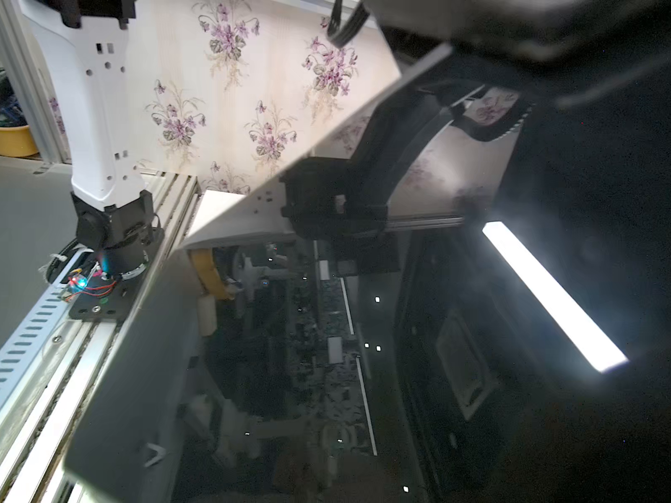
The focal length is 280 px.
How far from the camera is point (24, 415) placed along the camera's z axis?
0.30 meters

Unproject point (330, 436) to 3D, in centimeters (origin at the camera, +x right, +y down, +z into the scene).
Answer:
(-0.2, 4.5, 7.5)

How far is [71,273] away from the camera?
0.41m

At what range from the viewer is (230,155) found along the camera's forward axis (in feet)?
2.25

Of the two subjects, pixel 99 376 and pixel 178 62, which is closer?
pixel 99 376

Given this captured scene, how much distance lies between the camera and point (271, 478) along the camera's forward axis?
0.363 ft

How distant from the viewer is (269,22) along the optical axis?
542mm

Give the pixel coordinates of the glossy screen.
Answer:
(307,348)

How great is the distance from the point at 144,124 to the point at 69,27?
459 mm

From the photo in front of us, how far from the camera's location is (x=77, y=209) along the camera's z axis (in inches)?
13.74

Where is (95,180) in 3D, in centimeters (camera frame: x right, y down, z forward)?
(-27.7, -7.8, 31.3)

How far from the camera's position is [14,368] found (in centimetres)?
32.2

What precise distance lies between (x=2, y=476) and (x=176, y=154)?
1.927ft

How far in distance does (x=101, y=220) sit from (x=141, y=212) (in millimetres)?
51

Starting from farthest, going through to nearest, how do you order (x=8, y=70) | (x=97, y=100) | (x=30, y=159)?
(x=30, y=159) → (x=8, y=70) → (x=97, y=100)

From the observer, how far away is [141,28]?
0.51m

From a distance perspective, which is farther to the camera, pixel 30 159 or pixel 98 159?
pixel 30 159

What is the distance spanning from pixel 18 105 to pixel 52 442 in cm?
64.5
